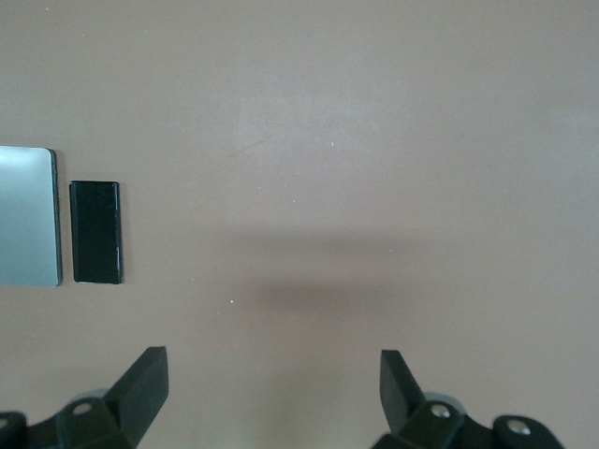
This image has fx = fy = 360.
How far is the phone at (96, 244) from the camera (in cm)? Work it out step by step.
True size ≈ 15.6 cm
Endpoints: (93, 181), (98, 282)
Size in pixels = √((98 − 93)² + (282 − 181)²) = 101 px
Depth = focal length × true size ÷ size in pixels = 360 × 15.6 ÷ 101 = 55.6 cm
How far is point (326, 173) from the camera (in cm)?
53.5
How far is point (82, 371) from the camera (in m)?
0.591
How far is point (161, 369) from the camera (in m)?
0.145
